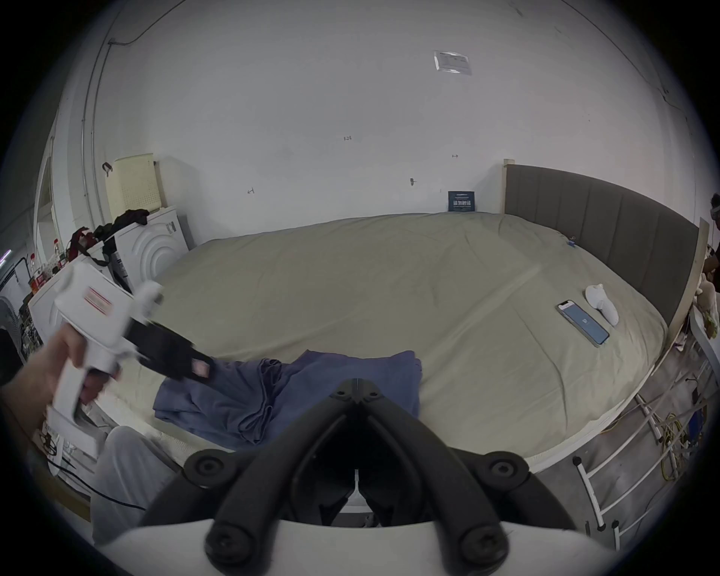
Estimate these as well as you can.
Q1. Tell me the distance from the viewpoint to the spot at x=482, y=196.
A1. 110.3cm

Q2. Next, the distance between the spot at x=208, y=226 and the spot at x=471, y=316.
A2. 163.3cm

Q3. Is the gap between the camera and the spot at x=349, y=138 smaller than 230cm? Answer yes or no.
A3. yes

Q4. Of the two, the spot at x=356, y=250 and the spot at x=208, y=226, which is closest to the camera?
A4. the spot at x=356, y=250

Q5. how far is the spot at x=474, y=435 from the spot at x=381, y=168 in real life
A5. 121.2cm

Q6. Please determine how far apart the spot at x=349, y=138 and the spot at x=482, y=196 are.
A6. 86.0cm

Q7. Need to know the nearer one: the spot at x=474, y=435 or the spot at x=381, y=168.
A7. the spot at x=474, y=435

